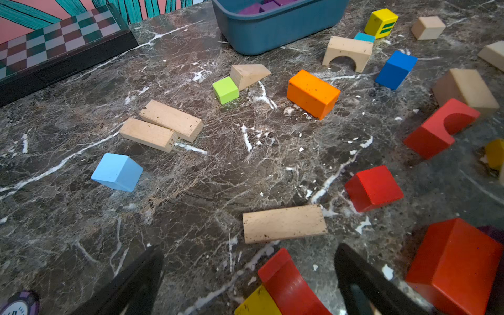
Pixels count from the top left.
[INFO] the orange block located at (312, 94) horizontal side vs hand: right
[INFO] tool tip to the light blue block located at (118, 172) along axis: 9.4 centimeters
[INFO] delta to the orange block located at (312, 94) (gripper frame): right by 8.0 centimeters, up by 5.0 centimeters, forward by 16.2 centimeters
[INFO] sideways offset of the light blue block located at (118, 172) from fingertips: left by 13.5 centimeters
